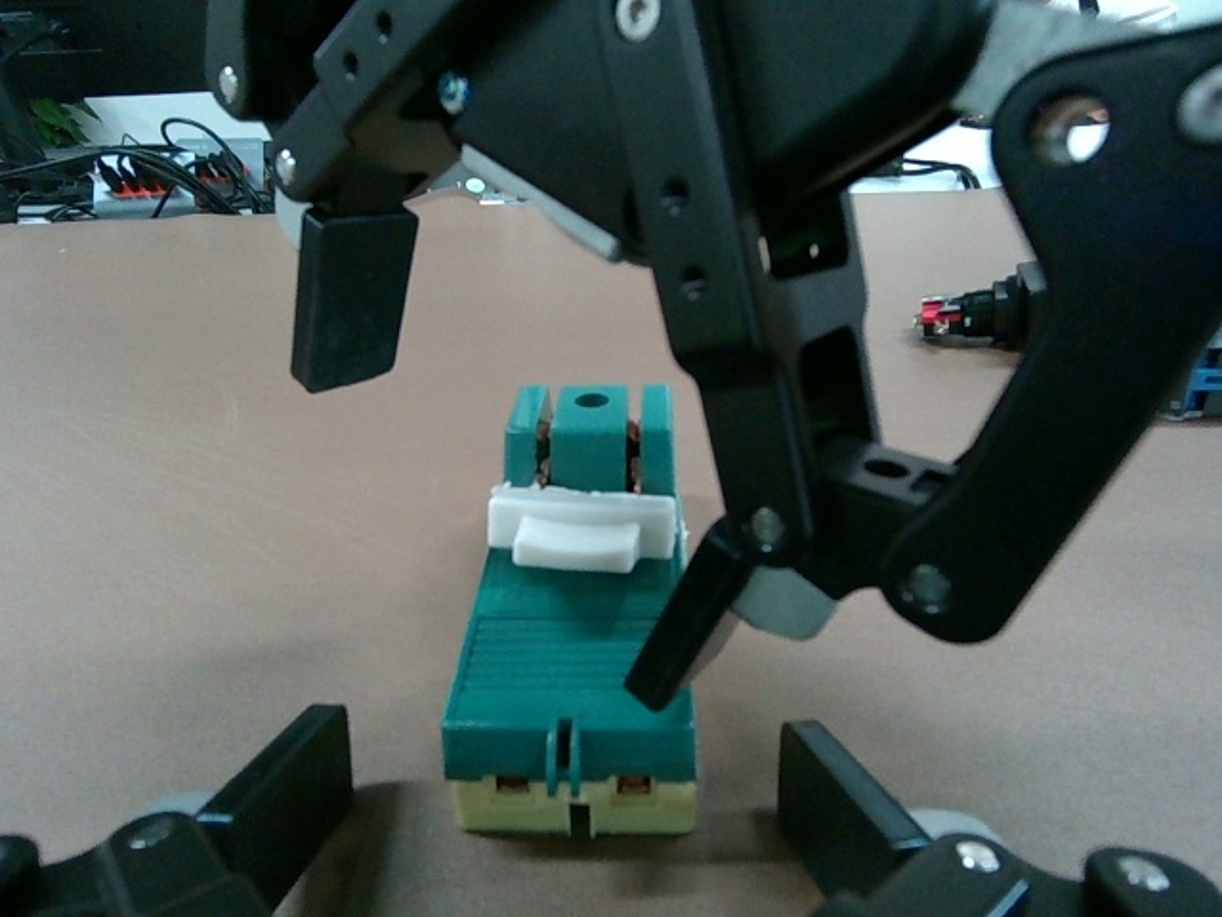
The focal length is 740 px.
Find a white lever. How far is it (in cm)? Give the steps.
Pixel: (575, 537)
Edge pixels: (490, 523), (676, 536)
Size in the image = √((676 − 490)² + (536 − 523)²) = 186 px
Real size ≈ 3.7 cm
Distance from the camera = focal length × real size / size in the image = 740 × 3.7 / 186 = 14.7 cm
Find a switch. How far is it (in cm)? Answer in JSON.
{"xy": [569, 660], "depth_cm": 13.2}
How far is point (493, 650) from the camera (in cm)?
13.5
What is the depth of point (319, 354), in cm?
14.8
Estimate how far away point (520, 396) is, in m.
0.19
